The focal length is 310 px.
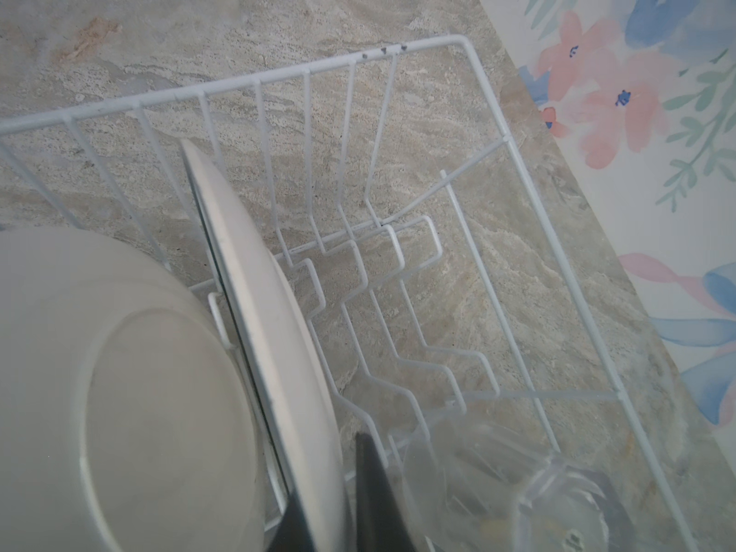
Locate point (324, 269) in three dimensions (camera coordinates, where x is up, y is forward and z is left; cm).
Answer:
(0.5, 24.9, 3.7)

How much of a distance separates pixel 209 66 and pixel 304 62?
0.270ft

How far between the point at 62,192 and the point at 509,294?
1.207 feet

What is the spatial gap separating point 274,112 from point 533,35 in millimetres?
303

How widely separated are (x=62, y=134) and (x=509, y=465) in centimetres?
34.5

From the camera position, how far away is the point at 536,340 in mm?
305

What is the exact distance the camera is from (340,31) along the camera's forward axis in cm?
30.0

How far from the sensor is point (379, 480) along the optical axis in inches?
2.91

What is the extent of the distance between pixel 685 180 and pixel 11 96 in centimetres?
55.3

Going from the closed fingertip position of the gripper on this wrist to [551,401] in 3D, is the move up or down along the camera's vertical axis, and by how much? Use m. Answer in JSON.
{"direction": "down", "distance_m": 0.056}

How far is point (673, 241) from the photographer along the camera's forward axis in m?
0.34

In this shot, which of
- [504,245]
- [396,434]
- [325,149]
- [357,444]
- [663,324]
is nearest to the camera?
[357,444]

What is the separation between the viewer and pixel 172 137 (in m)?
0.23

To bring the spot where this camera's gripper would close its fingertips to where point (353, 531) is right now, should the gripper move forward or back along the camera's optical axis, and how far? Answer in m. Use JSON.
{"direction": "back", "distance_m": 0.027}

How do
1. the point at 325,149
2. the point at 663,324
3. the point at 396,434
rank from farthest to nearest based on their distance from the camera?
the point at 663,324 > the point at 325,149 > the point at 396,434

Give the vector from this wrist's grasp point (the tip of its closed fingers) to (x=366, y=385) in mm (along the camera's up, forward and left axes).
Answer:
(-30, 149, -7)

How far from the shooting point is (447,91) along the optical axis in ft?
1.08

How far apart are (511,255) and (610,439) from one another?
0.18 metres

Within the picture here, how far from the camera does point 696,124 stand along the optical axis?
0.29m

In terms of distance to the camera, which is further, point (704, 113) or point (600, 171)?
point (600, 171)

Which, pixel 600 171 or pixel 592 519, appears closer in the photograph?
pixel 592 519

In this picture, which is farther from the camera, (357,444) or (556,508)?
(556,508)

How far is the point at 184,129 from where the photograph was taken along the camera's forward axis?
0.23 meters

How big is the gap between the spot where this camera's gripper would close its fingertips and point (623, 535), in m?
0.16

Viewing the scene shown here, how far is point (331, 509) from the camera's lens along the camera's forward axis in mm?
64

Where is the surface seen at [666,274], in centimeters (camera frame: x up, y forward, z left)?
(0.1, 35.0, -30.5)

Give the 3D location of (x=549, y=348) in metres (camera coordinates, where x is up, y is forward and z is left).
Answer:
(-0.064, 0.309, -0.169)
